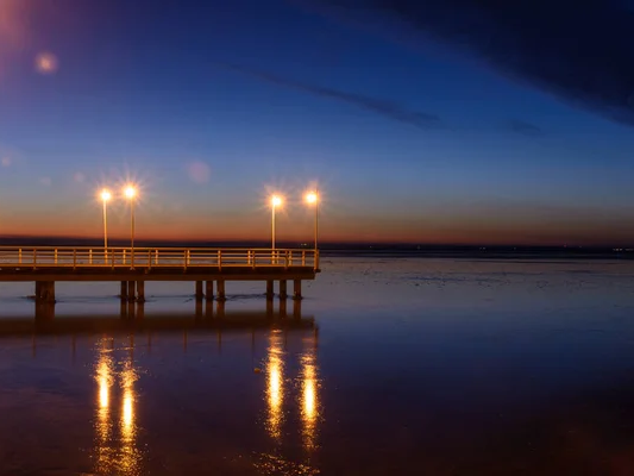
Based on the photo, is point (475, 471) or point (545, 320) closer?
point (475, 471)

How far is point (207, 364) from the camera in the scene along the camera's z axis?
71.2 ft

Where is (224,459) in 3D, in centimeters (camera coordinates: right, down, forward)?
(-171, 410, 1233)

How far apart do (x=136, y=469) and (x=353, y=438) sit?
4438 millimetres

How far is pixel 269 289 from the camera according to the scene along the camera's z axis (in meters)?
44.0

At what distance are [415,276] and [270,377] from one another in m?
60.5

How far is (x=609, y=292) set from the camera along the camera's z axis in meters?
56.0

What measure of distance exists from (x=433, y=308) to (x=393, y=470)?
30.1m

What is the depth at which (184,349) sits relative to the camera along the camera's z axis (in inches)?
971

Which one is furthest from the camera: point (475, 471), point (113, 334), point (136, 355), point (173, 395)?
point (113, 334)

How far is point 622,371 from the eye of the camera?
2206cm

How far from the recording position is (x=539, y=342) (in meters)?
28.6

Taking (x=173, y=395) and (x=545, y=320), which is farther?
(x=545, y=320)

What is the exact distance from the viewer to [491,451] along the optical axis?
1313 centimetres

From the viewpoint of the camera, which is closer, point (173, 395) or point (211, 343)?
point (173, 395)

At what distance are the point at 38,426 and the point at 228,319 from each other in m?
19.9

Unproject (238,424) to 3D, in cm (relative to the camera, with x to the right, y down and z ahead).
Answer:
(-173, 410, 1471)

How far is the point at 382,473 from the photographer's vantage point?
1184cm

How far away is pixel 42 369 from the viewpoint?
2041 centimetres

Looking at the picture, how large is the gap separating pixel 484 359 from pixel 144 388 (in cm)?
1210

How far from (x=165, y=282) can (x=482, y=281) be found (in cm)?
3222

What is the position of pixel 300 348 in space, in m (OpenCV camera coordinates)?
(-0.64, 4.22, 25.62)

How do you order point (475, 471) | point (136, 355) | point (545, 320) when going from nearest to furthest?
point (475, 471) → point (136, 355) → point (545, 320)
